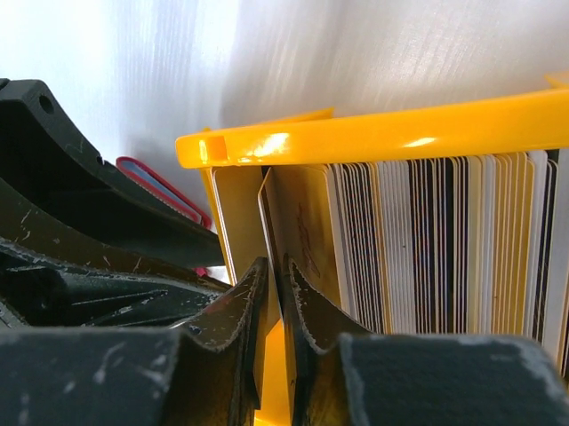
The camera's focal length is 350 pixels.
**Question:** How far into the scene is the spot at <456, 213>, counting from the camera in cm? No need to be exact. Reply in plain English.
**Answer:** Looking through the camera, the spot at <456, 213> is about 12 cm away.

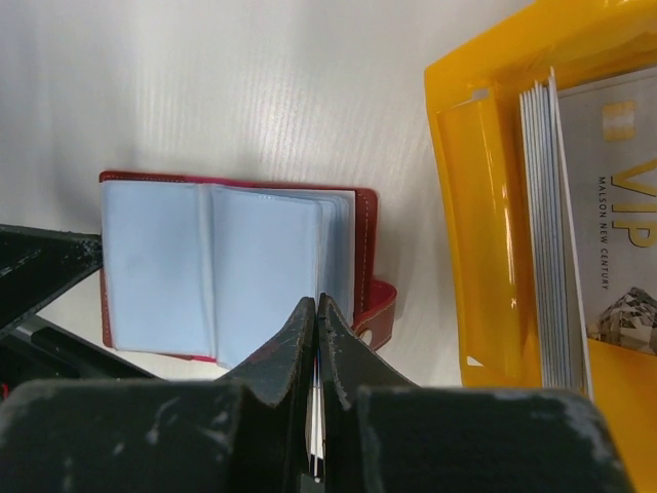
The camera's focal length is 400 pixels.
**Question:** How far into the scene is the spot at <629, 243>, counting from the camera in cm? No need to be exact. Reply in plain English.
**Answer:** Looking through the camera, the spot at <629, 243> is about 13 cm away.

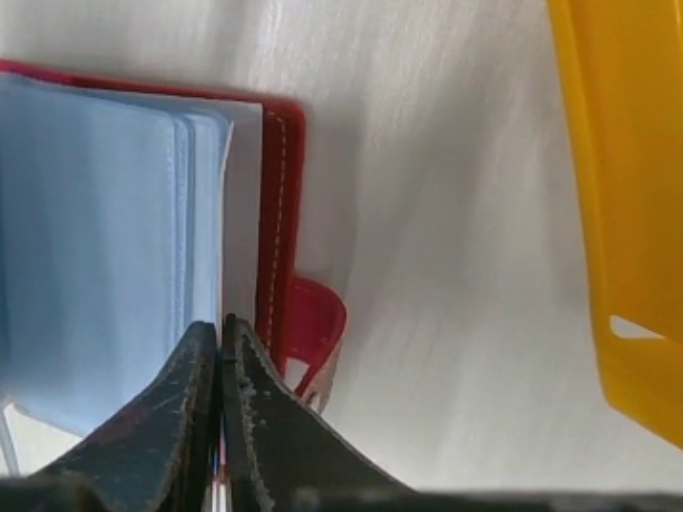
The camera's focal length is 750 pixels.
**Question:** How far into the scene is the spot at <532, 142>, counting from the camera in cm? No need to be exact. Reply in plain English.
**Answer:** Looking through the camera, the spot at <532, 142> is about 15 cm away.

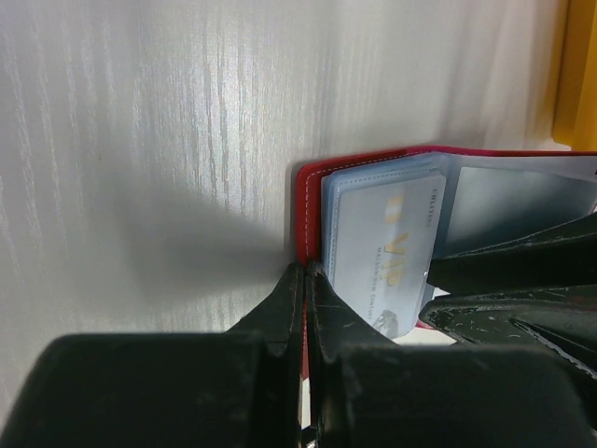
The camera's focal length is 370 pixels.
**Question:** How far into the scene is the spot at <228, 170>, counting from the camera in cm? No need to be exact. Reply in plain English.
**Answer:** Looking through the camera, the spot at <228, 170> is about 12 cm away.

